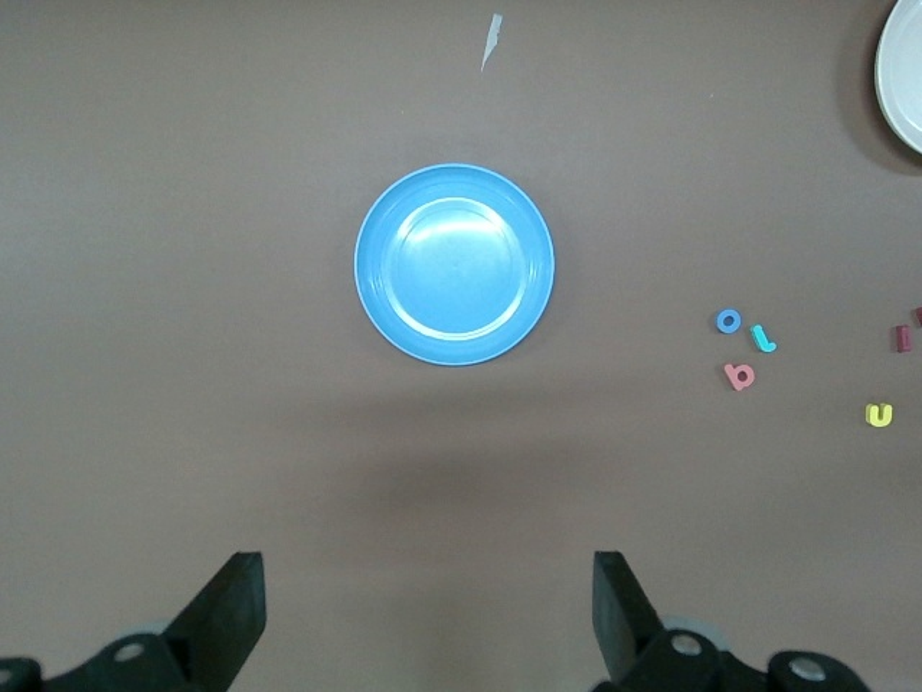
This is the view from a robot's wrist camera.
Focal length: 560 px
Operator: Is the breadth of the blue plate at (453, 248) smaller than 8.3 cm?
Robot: No.
